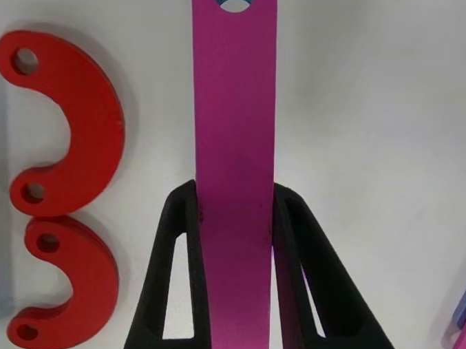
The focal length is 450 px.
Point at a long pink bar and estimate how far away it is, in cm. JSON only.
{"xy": [236, 36], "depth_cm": 10.4}
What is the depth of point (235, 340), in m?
0.132
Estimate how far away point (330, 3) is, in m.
0.162
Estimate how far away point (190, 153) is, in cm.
18.3
